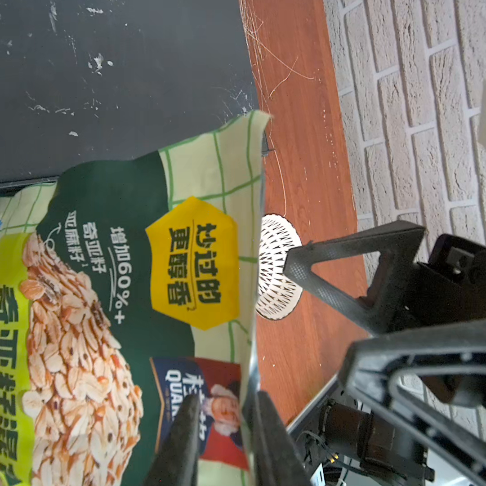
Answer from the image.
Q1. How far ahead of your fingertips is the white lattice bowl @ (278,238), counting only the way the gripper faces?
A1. The white lattice bowl @ (278,238): 0.280 meters.

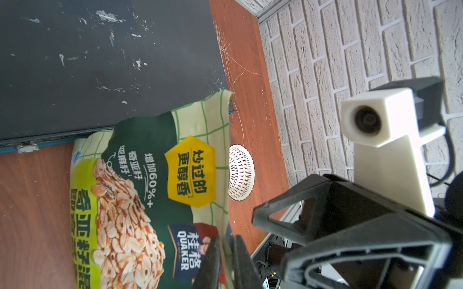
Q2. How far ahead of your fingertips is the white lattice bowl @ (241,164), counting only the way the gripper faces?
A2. The white lattice bowl @ (241,164): 0.273 meters.

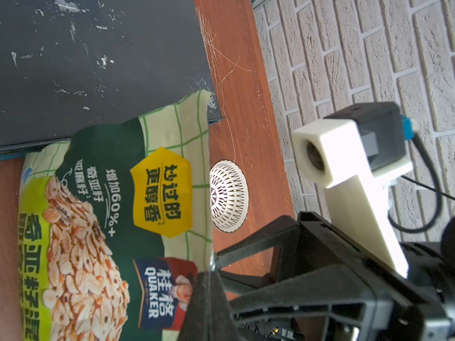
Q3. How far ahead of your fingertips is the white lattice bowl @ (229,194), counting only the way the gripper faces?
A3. The white lattice bowl @ (229,194): 0.263 meters.

